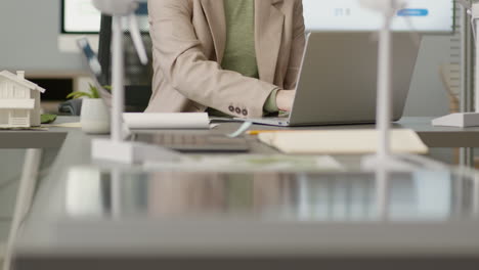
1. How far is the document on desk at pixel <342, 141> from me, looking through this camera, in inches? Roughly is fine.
80 inches
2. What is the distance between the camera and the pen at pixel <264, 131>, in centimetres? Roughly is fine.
237 centimetres
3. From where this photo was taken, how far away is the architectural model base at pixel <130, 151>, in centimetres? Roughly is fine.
185 centimetres
